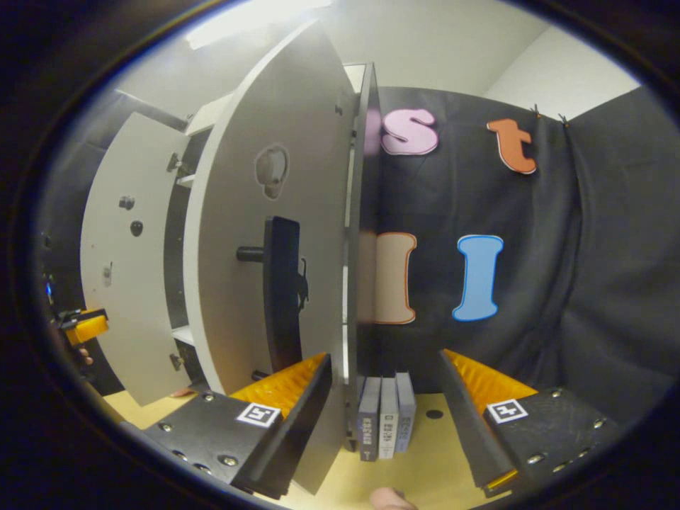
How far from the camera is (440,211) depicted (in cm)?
62.9

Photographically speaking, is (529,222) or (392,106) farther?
(392,106)

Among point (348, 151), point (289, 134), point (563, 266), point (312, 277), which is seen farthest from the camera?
point (563, 266)

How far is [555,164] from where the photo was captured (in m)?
0.48

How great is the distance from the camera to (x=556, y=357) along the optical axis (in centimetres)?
48.3

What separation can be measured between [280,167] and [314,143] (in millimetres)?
82

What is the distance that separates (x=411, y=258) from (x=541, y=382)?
34.53 inches

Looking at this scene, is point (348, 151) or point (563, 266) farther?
point (563, 266)

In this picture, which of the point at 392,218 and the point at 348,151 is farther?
the point at 392,218

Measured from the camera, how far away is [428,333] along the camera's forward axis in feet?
2.15

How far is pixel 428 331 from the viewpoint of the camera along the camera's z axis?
2.153ft

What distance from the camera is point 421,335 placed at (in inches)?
26.06

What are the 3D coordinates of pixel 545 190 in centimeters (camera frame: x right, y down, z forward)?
(69.5, -26.9, 51.1)

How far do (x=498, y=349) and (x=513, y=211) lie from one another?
1.829ft

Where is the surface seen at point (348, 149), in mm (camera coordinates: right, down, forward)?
(8, -202, 346)

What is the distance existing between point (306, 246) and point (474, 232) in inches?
22.81

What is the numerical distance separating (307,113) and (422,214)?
52.7cm

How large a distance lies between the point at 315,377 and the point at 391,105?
0.91 meters

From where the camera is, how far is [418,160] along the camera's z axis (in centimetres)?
63.7

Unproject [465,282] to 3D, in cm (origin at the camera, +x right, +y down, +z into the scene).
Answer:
(38.6, 9.7, 62.0)

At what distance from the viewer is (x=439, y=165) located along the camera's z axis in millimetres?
620

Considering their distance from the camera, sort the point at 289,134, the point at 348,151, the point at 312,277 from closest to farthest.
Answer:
the point at 289,134
the point at 312,277
the point at 348,151

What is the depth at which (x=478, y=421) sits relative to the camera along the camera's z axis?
0.05m
